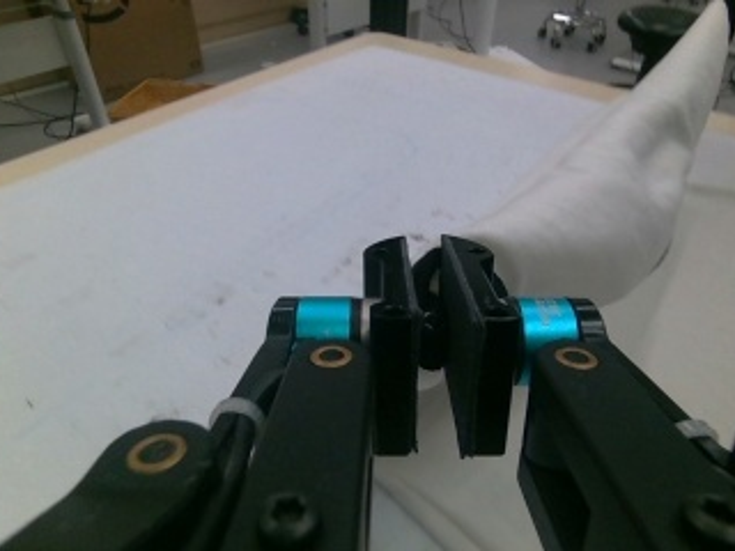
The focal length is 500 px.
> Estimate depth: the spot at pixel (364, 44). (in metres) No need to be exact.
About 0.63 m from the camera.
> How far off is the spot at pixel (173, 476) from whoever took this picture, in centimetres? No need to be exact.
5 cm, roughly.
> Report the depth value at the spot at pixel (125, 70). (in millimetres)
About 1999 mm.
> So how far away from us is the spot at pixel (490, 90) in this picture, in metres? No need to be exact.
Roughly 0.52 m.
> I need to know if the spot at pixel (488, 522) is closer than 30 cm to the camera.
Yes.
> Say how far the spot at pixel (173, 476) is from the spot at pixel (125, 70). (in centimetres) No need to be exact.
Straight line: 232 cm.
